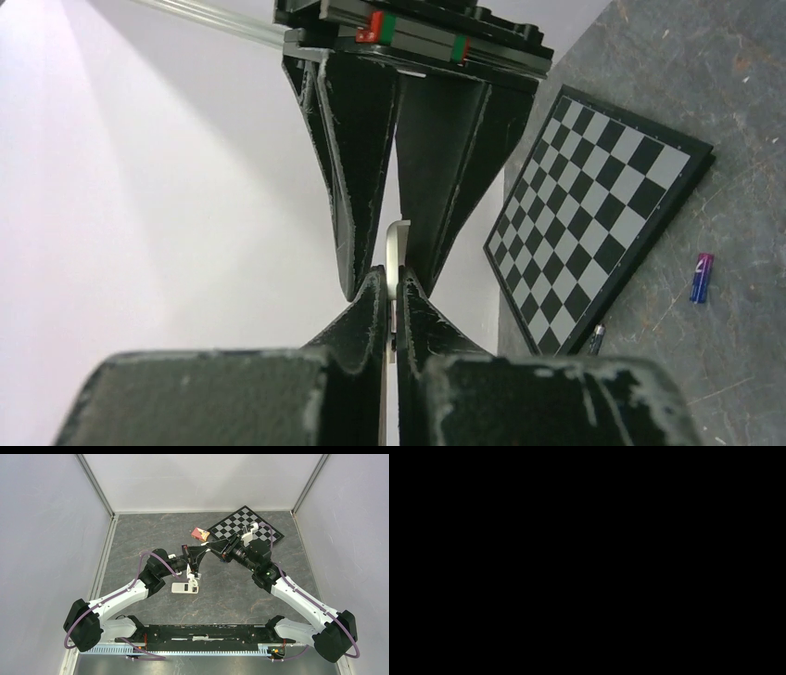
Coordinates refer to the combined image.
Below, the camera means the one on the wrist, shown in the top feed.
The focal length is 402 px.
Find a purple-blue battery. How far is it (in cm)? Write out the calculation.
Location: (702, 277)
Opposite edges: (696, 302), (706, 252)
Size in the image = √((706 − 696)² + (302 − 252)²) = 51 px
True size ≈ 4.5 cm
Distance from the camera = focal length × true size / size in the image = 402 × 4.5 / 51 = 35.5 cm
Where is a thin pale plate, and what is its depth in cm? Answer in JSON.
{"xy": [397, 249], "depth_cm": 13.7}
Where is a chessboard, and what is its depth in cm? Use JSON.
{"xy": [593, 214], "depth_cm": 48.2}
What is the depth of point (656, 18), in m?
0.49
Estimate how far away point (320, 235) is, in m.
0.68
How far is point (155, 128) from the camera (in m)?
0.65
